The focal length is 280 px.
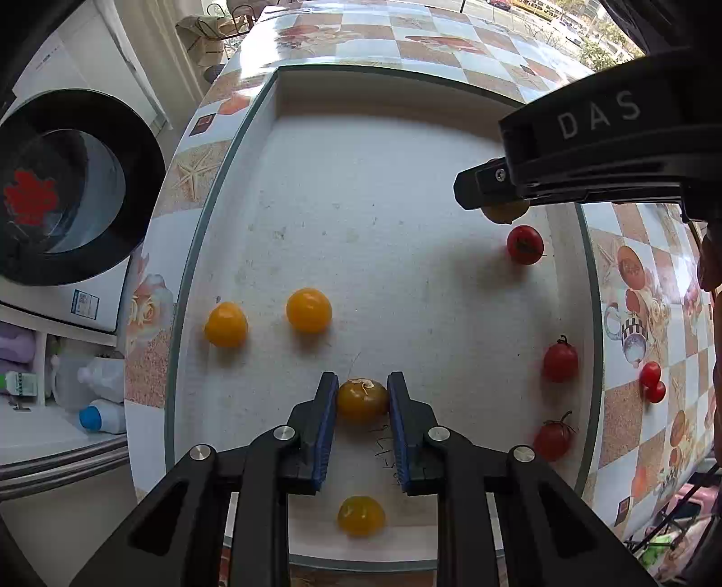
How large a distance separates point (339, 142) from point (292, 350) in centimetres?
13.4

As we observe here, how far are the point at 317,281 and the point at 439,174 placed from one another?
0.102 meters

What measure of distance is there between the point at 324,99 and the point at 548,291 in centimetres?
20.7

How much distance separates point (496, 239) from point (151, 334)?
0.216 meters

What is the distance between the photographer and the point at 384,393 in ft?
0.371

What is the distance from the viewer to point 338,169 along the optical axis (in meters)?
0.154

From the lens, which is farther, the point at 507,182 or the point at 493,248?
the point at 493,248

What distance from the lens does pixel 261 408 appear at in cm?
12.5

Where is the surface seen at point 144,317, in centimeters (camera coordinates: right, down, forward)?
(-13.7, 0.5, 13.5)

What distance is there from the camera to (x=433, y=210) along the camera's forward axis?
150mm

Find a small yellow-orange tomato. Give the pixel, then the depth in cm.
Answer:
[362, 401], 10.7 cm

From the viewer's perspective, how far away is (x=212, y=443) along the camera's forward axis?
11.9cm

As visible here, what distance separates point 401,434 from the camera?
80mm

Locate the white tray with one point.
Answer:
(361, 190)

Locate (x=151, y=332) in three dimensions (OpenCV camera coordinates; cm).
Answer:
(-12.8, 1.4, 13.3)

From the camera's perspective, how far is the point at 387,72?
143mm

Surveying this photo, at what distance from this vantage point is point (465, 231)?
14.9 centimetres

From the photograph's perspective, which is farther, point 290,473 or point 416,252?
point 416,252

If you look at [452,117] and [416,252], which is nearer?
[416,252]
